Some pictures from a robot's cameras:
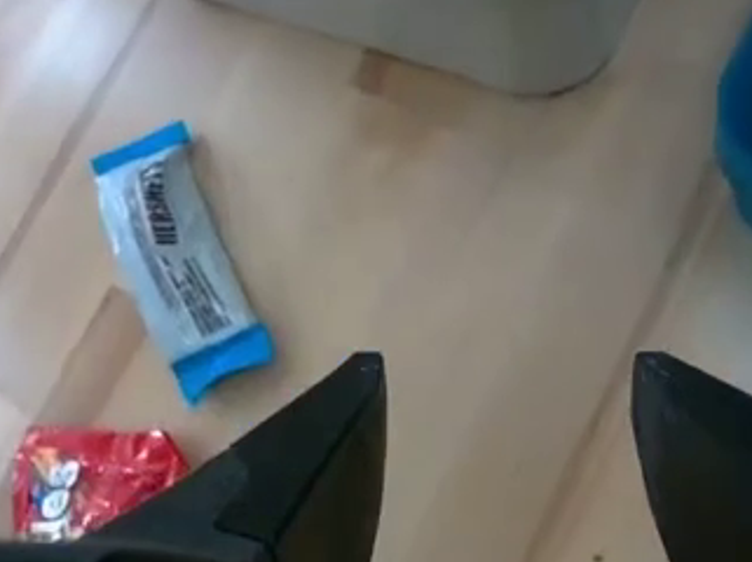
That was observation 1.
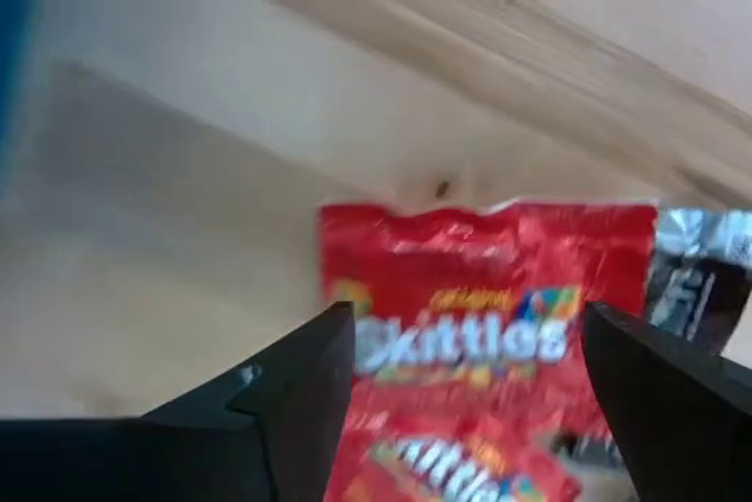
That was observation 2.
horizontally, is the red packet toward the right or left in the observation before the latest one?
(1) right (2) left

(2) left

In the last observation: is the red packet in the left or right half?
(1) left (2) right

(2) right

